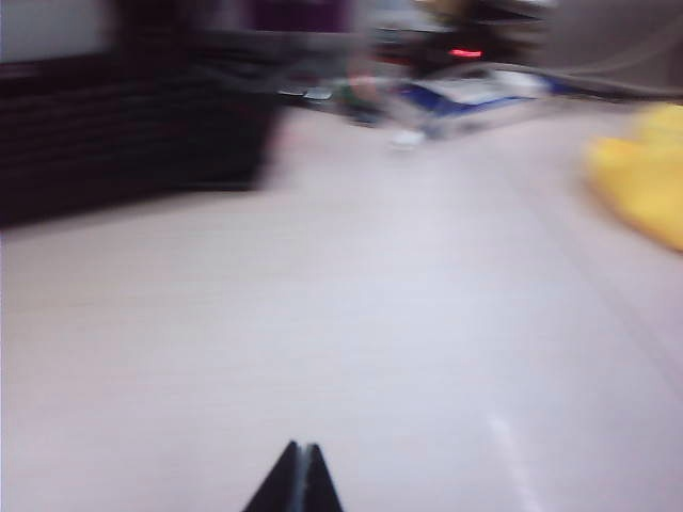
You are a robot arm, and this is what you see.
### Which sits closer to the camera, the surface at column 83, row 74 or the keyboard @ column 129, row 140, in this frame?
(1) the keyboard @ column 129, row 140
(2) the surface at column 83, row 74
1

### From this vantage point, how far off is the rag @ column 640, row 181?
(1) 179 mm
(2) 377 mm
2

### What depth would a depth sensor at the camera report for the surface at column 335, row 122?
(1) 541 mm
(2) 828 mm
1

